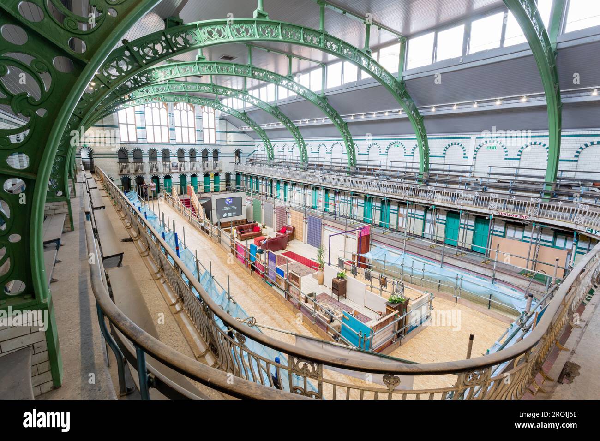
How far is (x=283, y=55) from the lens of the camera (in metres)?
18.1

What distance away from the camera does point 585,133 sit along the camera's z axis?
12.7 meters

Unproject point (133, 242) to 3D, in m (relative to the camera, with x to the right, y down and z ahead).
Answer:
(-4.22, 0.57, 7.50)

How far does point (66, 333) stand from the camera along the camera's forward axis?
2545mm

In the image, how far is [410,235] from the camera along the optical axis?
17906 millimetres

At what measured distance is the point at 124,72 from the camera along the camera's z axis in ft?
29.6

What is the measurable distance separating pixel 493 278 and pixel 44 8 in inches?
544

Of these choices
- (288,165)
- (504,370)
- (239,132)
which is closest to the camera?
(504,370)

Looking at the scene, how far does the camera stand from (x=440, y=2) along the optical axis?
11.8 meters

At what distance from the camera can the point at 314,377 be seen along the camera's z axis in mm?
1835

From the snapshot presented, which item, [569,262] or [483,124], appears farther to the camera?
[483,124]

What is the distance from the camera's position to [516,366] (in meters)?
2.53

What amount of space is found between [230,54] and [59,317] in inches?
714

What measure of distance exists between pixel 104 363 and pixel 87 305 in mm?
1052

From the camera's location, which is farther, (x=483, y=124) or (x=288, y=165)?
(x=288, y=165)

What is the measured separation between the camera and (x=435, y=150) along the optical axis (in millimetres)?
18625

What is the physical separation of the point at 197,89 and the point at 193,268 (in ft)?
52.7

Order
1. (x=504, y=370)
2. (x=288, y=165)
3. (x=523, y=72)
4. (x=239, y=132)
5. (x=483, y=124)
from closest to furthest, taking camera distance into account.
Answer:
(x=504, y=370) < (x=523, y=72) < (x=483, y=124) < (x=288, y=165) < (x=239, y=132)

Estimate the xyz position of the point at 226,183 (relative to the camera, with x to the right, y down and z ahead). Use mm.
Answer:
(-9814, -4892, 39594)

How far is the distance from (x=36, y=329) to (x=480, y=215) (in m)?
17.0

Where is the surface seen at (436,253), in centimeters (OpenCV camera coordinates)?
(674, 165, 1468)

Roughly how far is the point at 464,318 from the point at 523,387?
8202mm

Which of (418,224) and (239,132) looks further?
(239,132)
